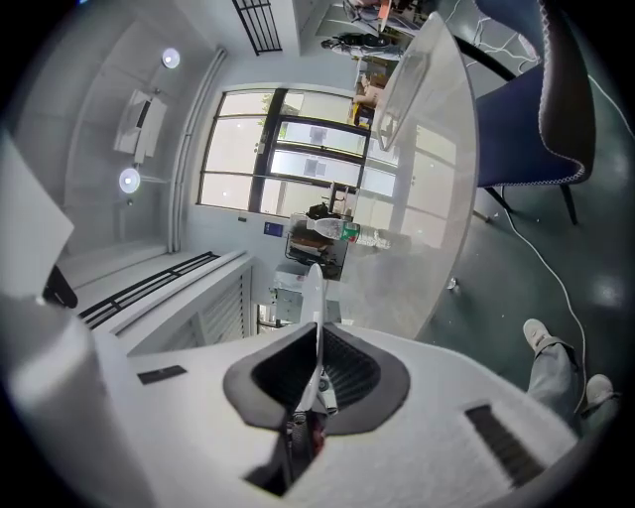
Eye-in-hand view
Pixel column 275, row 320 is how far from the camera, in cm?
The estimated depth of pixel column 275, row 320 from the camera is 443 cm.
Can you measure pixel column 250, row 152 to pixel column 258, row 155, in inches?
The Euclidean distance from pixel column 250, row 152 to pixel column 258, row 155 measures 11 in.
